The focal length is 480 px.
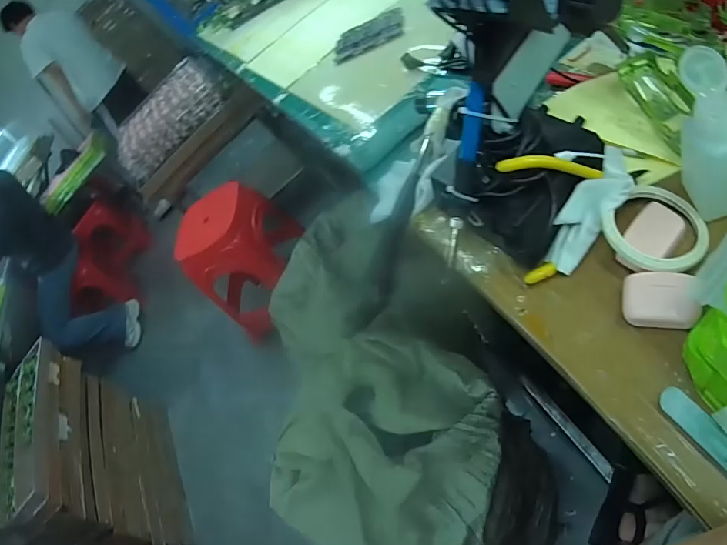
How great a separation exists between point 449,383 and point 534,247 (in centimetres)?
44.1

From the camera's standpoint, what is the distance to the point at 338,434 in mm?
814

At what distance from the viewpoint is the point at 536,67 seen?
13.84 inches

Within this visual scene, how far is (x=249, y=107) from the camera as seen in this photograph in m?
1.695

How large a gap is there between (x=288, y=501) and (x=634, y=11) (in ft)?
3.172

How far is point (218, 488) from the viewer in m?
1.483

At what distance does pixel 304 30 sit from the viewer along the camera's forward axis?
1085 mm

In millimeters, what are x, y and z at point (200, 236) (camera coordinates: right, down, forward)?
(-520, -119, 1454)

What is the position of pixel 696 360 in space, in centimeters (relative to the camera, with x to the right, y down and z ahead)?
(22.7, 5.7, 26.2)

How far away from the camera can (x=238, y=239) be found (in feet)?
4.706

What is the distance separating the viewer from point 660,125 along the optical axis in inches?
15.20

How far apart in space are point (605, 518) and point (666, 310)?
1.849ft

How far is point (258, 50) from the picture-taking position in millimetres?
1169

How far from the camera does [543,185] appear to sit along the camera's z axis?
1.226 feet

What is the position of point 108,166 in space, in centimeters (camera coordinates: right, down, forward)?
(-223.0, -94.9, 365.7)
